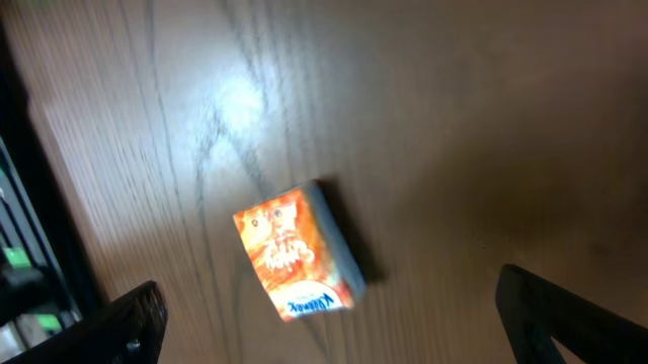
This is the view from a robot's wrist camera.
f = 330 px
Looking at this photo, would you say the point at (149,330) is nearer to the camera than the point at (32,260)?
Yes.
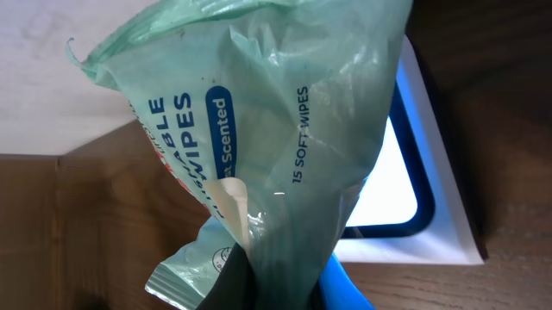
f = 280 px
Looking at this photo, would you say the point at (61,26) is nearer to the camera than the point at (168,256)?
Yes.
